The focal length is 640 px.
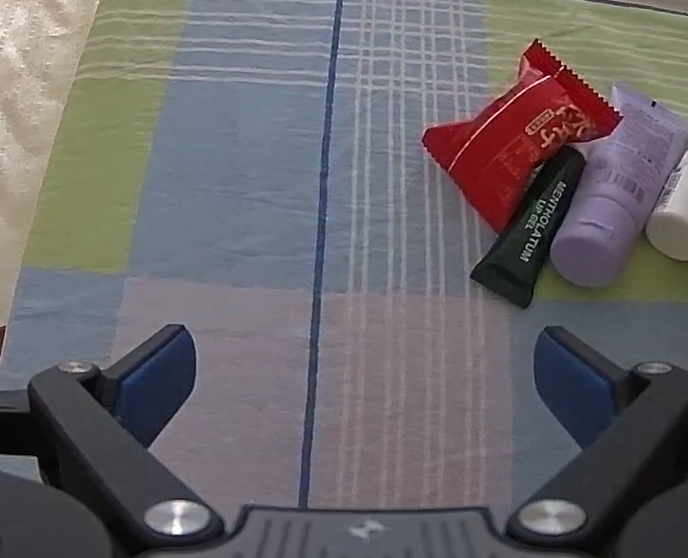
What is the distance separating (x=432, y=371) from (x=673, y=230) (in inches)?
4.41

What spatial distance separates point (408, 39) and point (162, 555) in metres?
0.274

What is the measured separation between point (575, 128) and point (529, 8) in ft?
0.335

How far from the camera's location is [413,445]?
220mm

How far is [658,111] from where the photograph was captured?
27.1cm

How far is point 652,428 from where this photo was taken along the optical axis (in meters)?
0.081

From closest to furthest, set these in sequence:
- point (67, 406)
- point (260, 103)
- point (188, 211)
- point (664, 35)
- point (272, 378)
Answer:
point (67, 406), point (272, 378), point (188, 211), point (260, 103), point (664, 35)

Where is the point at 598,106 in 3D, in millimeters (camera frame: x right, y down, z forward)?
(103, -68, 237)

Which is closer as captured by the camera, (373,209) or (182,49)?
(373,209)

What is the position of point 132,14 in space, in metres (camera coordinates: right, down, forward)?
(-0.109, -0.131, 0.291)

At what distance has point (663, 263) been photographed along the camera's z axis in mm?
245

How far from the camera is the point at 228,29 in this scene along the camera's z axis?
287mm

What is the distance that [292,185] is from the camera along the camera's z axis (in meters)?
0.257

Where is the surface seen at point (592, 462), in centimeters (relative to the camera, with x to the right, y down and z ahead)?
(3.1, 2.4, 7.4)

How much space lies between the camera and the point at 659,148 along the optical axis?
9.78 inches

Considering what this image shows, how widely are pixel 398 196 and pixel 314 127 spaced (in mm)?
49

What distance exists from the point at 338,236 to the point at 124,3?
171mm

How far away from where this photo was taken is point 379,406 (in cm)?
22.5

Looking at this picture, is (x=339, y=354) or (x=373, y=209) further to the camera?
(x=373, y=209)

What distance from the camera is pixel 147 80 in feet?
0.904

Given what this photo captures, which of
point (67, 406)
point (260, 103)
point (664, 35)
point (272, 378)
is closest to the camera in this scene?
point (67, 406)

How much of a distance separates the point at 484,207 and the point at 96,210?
159 millimetres

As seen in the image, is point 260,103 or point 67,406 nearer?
point 67,406
